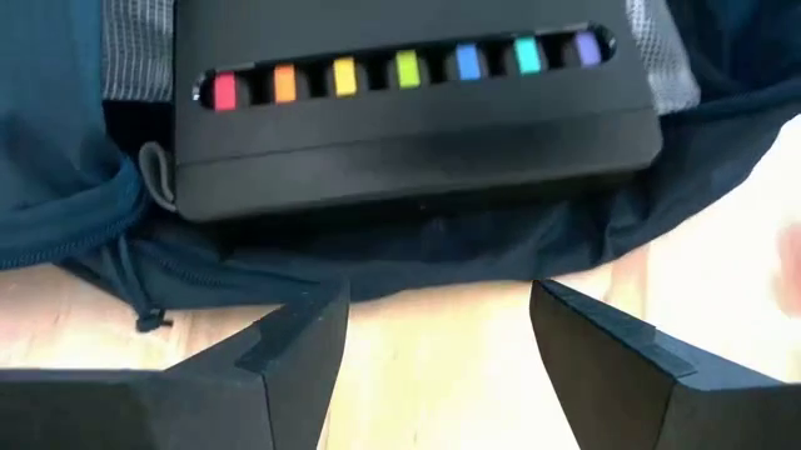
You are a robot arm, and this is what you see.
[request] The black case at pixel x=413, y=106 — how far ahead of the fingertips along the approach axis?
[reply] 5.4cm
[request] aim check on the black case at pixel x=413, y=106, tolerance 2cm
(yes/no)
[reply] no
